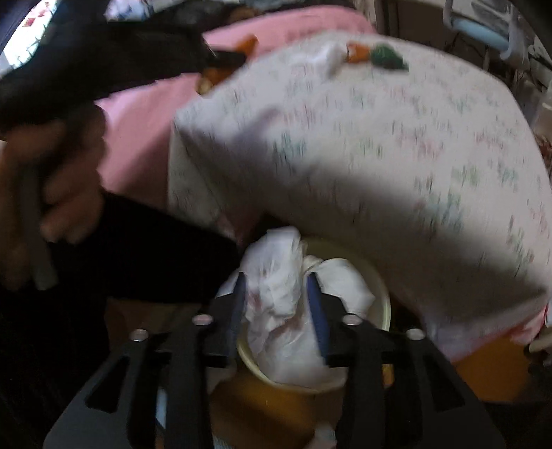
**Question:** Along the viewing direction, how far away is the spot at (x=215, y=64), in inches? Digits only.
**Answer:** 4.6

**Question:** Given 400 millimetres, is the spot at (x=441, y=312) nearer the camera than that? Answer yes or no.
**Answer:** Yes.

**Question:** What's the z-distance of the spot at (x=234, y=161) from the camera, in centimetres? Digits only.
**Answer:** 21.9

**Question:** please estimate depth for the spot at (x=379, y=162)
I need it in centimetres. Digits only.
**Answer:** 14.0

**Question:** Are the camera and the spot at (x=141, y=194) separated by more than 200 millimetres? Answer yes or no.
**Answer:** Yes.

